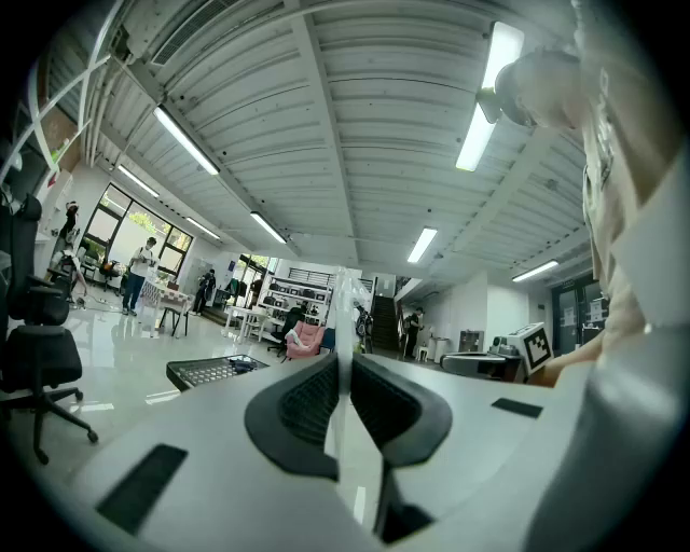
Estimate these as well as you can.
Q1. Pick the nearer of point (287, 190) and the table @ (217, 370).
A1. The table @ (217, 370)

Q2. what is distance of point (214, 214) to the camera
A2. Approximately 11.4 ft

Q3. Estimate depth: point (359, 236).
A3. Approximately 11.5 ft

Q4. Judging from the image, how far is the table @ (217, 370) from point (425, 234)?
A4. Approximately 8.7 ft

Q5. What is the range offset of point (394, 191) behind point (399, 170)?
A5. Approximately 1.1 ft

